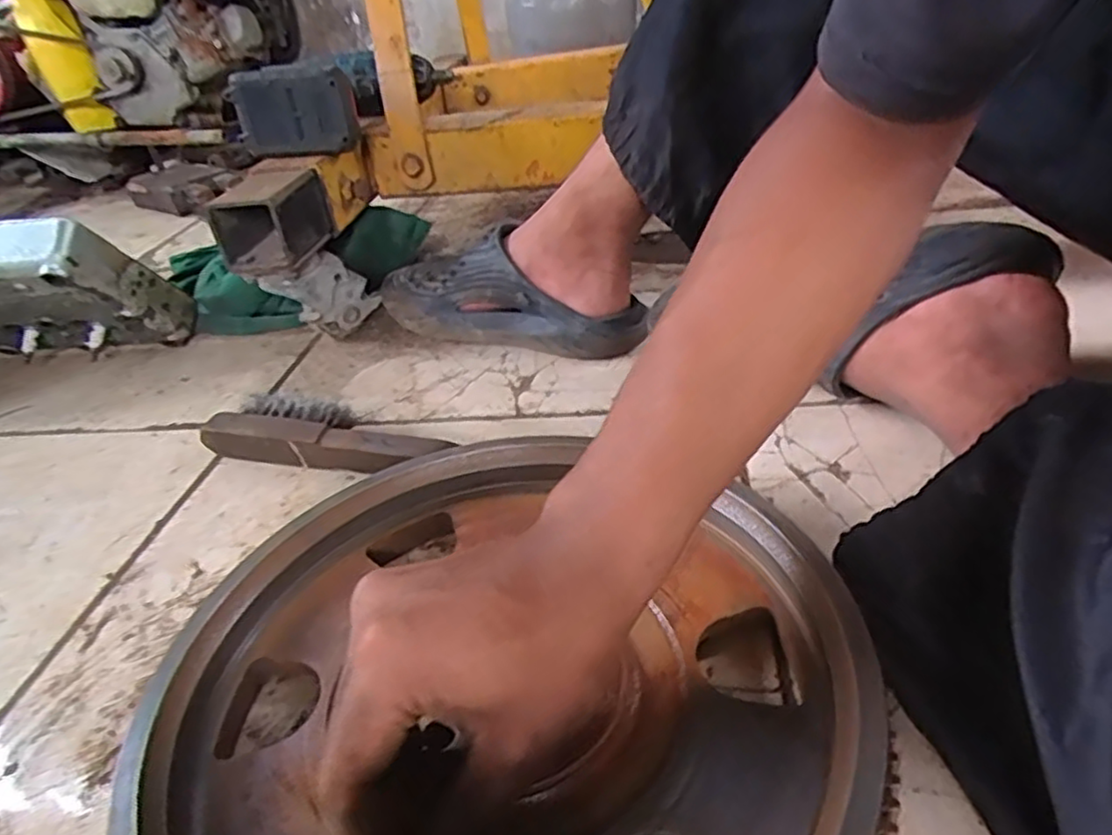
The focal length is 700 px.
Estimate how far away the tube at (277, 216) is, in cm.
63.5
